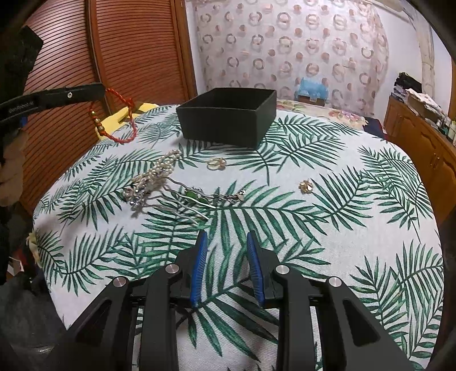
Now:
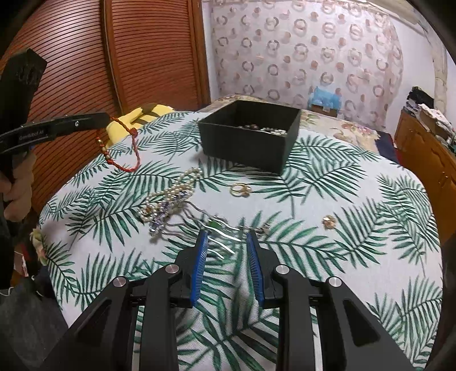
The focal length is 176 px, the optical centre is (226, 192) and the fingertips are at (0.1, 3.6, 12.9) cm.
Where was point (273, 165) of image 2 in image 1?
[248, 140]
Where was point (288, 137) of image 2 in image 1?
[261, 112]
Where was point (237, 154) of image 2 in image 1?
[214, 132]
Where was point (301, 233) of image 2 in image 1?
[276, 197]
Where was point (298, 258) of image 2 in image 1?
[275, 221]
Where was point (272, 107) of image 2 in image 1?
[249, 91]
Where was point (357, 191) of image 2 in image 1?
[336, 160]
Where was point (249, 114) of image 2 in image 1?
[227, 99]
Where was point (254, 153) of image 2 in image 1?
[230, 130]
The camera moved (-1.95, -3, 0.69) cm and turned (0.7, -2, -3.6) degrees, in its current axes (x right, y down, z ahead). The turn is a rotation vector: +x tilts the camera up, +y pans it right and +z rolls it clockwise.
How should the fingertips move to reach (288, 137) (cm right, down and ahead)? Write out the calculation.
Match in image 1: (261, 112)
Lens distortion: too large to triangulate
Depth ≈ 20.4 cm
Right of the camera ≈ 7.8 cm
Down from the camera ≈ -6.9 cm
Offset = (right, down, depth) - fingertips = (7.8, -6.9, 20.4) - (0.1, 3.6, 12.9) = (7.7, -10.5, 7.5) cm
Would closing now pinch that exact spot? no
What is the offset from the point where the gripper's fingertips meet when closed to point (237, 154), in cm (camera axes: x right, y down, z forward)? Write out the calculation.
Match in image 1: (214, 132)
Lens distortion: small
Corrected for the turn = (214, 132) rotated by (-0.7, 2, 3.6) degrees = (224, 134)
Disparity in y = 134 - 154 = -20 px
Pixels from centre = 134 - 192 = -58 px
Depth = (focal length × move down - pixels from centre × move ahead) / disparity = (176 × (-3) - (-58) × 0.69) / (-20) = (-528 - (-40.02)) / (-20) = -487.98 / (-20) = 24.4 cm
Right of the camera = (x - centre x) × depth / focal length = (237 - 226) × 24.4 / 176 = 1.5 cm
Down from the camera = (y - centre y) × depth / focal length = (154 - 192) × 24.4 / 176 = -5.3 cm
Offset = (right, down, depth) - fingertips = (1.5, -5.3, 24.4) - (0.1, 3.6, 12.9) = (1.4, -8.9, 11.5) cm
Would closing now pinch that exact spot? no
